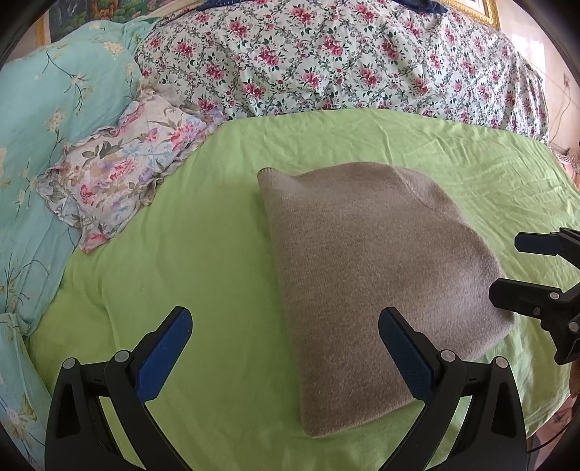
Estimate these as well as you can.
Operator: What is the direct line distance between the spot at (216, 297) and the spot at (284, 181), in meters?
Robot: 0.174 m
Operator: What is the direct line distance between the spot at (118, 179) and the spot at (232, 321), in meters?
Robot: 0.390 m
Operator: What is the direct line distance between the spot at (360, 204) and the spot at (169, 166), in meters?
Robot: 0.454 m
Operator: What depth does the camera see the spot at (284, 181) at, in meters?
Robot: I'd say 0.294 m.
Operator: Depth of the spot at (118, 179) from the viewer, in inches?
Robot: Roughly 14.2 in.
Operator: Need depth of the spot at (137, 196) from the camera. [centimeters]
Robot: About 39.7 cm from the camera.
